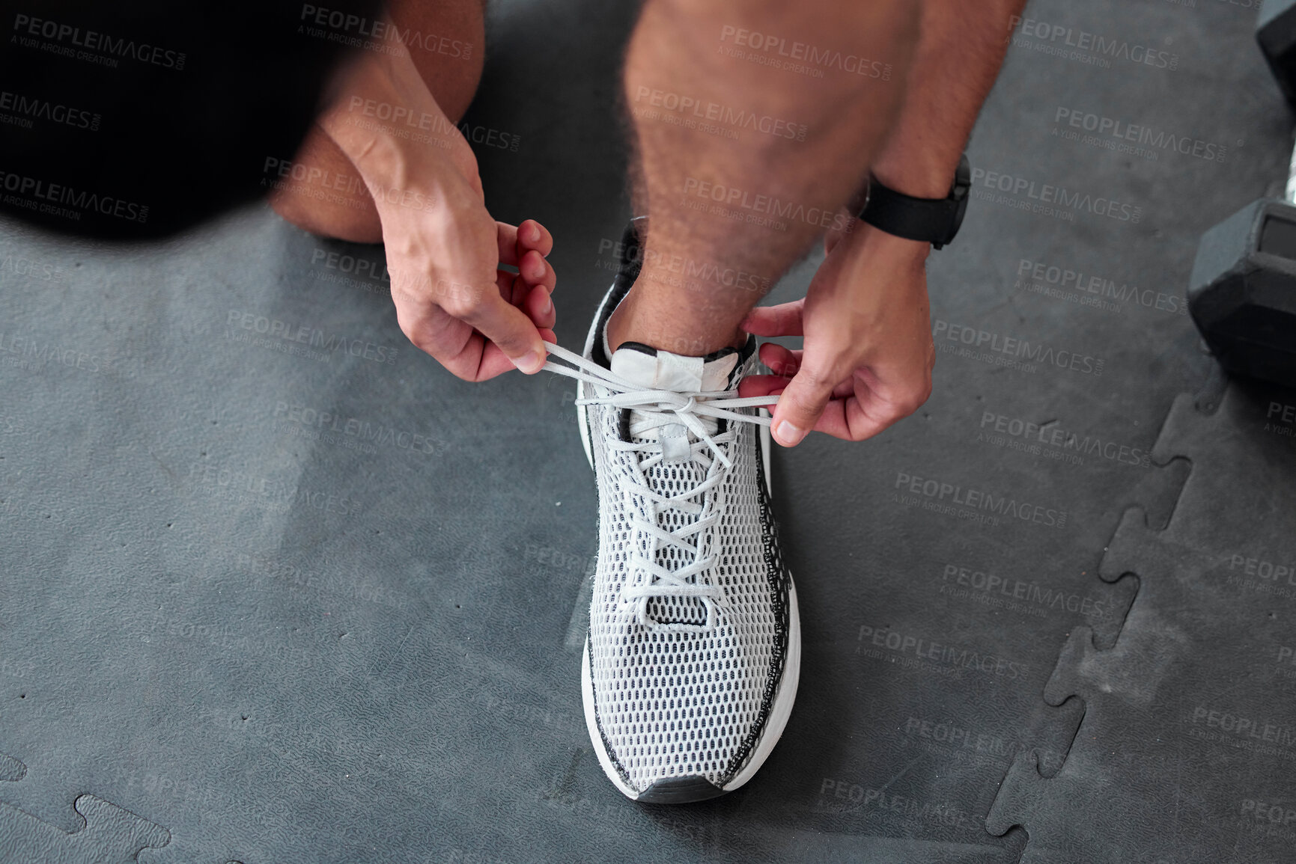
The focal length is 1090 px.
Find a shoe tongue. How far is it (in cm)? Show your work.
Pixel: (674, 446)
Edge pixels: (674, 355), (677, 622)
Size in pixels = sqrt((677 - 674)**2 + (622 - 355)**2) = 267 px
Actual size ~ 12.9 cm
Depth = focal length * actual size / size in pixels = 1090 * 12.9 / 267 = 52.7 cm
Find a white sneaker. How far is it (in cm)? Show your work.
Pixel: (683, 570)
Edge pixels: (633, 224), (703, 800)
Size in pixels = sqrt((703 - 633)**2 + (800 - 224)**2) = 580 px
Actual size ~ 29.9 cm
Depth = focal length * actual size / size in pixels = 1090 * 29.9 / 580 = 56.2 cm
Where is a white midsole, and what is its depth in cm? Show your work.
Pixel: (770, 722)
Edge pixels: (594, 745), (799, 678)
Size in pixels = sqrt((799 - 594)**2 + (745 - 678)**2) = 216 px
Actual size ~ 11.4 cm
Depth = focal length * actual size / size in pixels = 1090 * 11.4 / 216 = 57.5 cm
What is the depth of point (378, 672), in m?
0.597
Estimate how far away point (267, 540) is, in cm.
62.2
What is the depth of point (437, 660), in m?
0.600
